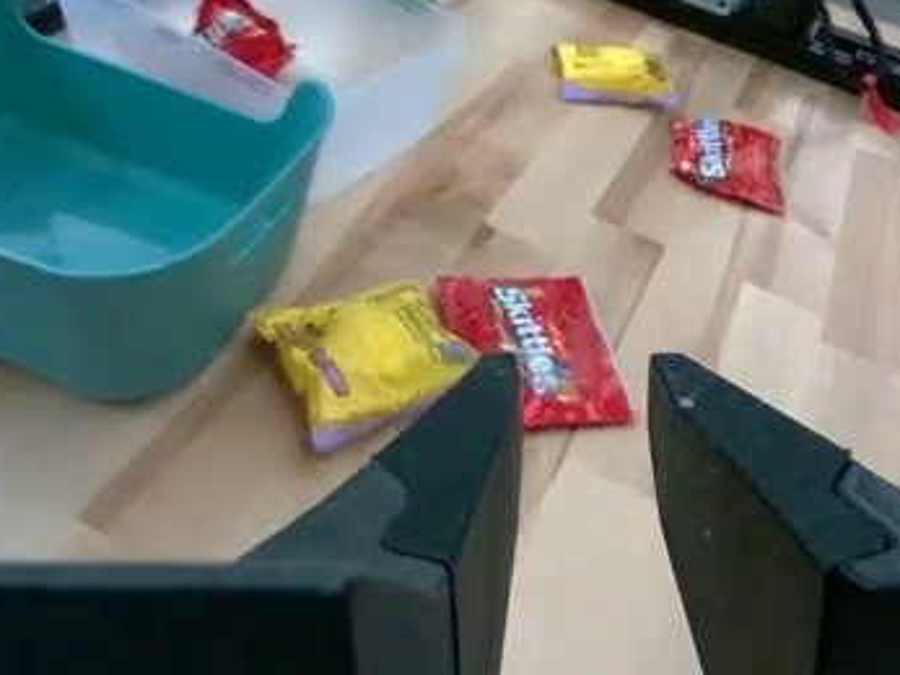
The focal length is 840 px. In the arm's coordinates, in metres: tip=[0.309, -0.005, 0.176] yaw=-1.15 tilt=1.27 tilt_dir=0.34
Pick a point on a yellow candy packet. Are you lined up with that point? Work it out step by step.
Yellow candy packet: at (374, 359)
Spot straight below the gripper: below the image
Offset right in the image ≈ -0.022 m
Offset up in the image ≈ 0.150 m
Image right, in the arm's axes = (cos(yaw), sin(yaw)) = (cos(-1.15), sin(-1.15)) = (0.408, -0.913)
Image up, in the arm's axes = (-sin(yaw), cos(yaw)) = (0.913, 0.408)
Move = offset right * image right + offset up * image up = -0.022 * (0.408, -0.913) + 0.150 * (0.913, 0.408) = (0.128, 0.081) m
Target = tip + move = (0.309, -0.005) + (0.128, 0.081) = (0.437, 0.076) m
Length of the move = sqrt(0.128^2 + 0.081^2) = 0.151 m
Lined up (within 0.02 m)? 0.151 >= 0.02, so no
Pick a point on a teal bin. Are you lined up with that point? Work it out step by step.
Teal bin: at (32, 198)
Spot straight below the gripper: below the image
Offset right in the image ≈ -0.181 m
Offset up in the image ≈ 0.227 m
Image right, in the arm's axes = (cos(yaw), sin(yaw)) = (cos(-1.15), sin(-1.15)) = (0.408, -0.913)
Image up, in the arm's axes = (-sin(yaw), cos(yaw)) = (0.913, 0.408)
Move = offset right * image right + offset up * image up = -0.181 * (0.408, -0.913) + 0.227 * (0.913, 0.408) = (0.133, 0.258) m
Target = tip + move = (0.309, -0.005) + (0.133, 0.258) = (0.442, 0.253) m
Length of the move = sqrt(0.133^2 + 0.258^2) = 0.290 m
Lined up (within 0.02 m)? 0.290 >= 0.02, so no
